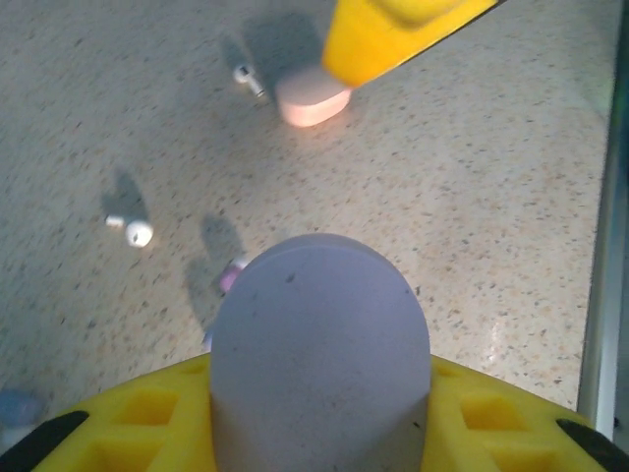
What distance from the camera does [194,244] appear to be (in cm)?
23.3

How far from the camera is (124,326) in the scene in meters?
0.208

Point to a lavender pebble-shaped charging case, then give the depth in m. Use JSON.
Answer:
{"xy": [313, 98], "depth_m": 0.264}

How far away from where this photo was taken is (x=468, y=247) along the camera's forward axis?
24.1cm

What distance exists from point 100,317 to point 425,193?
0.212 metres

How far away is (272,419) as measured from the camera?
64 millimetres

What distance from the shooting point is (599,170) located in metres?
0.276

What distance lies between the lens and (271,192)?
0.830 feet

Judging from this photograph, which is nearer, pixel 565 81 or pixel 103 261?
pixel 103 261

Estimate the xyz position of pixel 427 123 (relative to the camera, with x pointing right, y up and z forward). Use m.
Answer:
(0.085, 0.085, 0.289)

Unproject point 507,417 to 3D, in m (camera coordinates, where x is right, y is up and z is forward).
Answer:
(0.032, -0.030, 0.063)

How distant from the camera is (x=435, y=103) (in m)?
0.299

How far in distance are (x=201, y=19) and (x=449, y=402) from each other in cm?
36.9

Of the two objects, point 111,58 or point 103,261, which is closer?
point 103,261

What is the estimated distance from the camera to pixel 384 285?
0.219ft

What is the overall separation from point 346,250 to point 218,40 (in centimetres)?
31.7

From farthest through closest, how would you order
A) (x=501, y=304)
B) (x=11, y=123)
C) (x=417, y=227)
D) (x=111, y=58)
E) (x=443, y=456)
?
1. (x=111, y=58)
2. (x=11, y=123)
3. (x=417, y=227)
4. (x=501, y=304)
5. (x=443, y=456)

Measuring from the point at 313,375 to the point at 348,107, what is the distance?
259 mm
